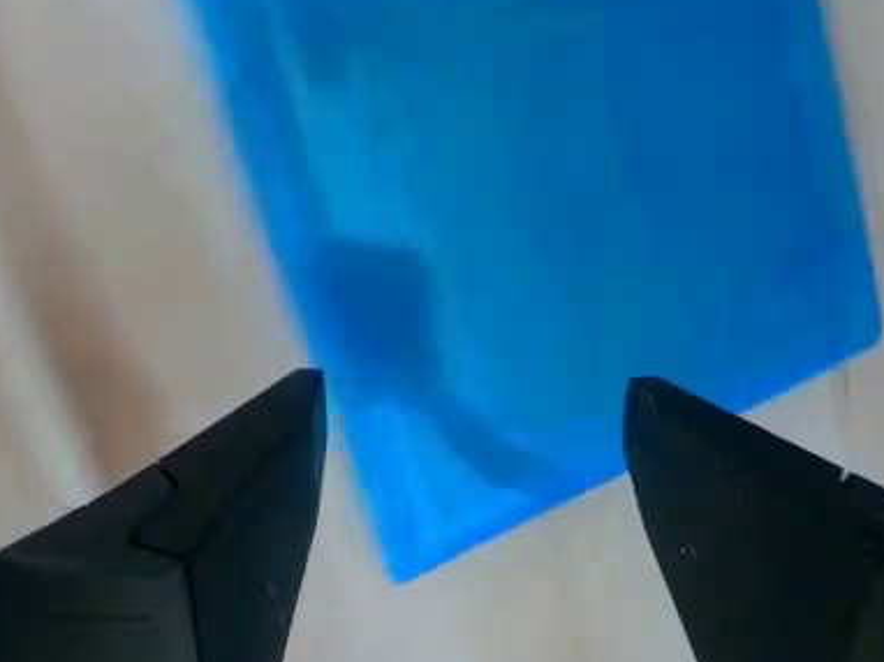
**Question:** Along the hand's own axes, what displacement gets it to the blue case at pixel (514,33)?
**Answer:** Right: 0.008 metres; up: 0.051 metres; forward: 0.064 metres.

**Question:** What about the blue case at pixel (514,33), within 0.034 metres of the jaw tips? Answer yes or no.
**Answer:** No.

